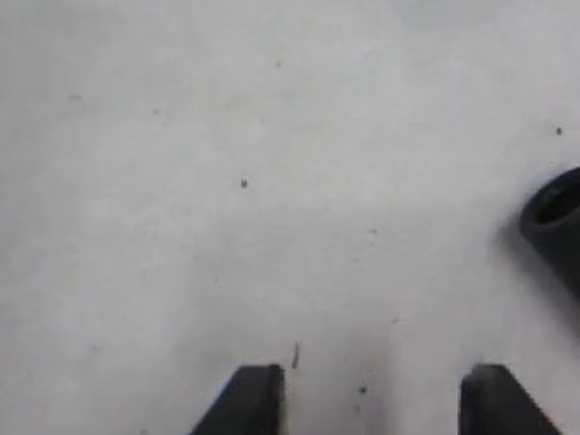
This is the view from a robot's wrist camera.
**From the viewpoint of this shot, is the spot at <43, 162> under 300 mm away?**
yep

**Could you estimate how far the white cloth at <61, 39> is from the camera in mm? Number only.**
128

**How far do you reckon the white cloth at <61, 39> is from the spot at <43, 162> in mm? Number only.**
18

**Find the distance between the spot at <187, 274> and the camera. [mm] Number only.**
139

**Please tell me the depth of the spot at <502, 43> as seen from the camera. [mm] Number only.**
136

**Looking at this photo, what's the depth of the spot at <210, 336> in mm? Number only.**
141

**Quick one: depth of the spot at <343, 382> in mm? Number only.**
146

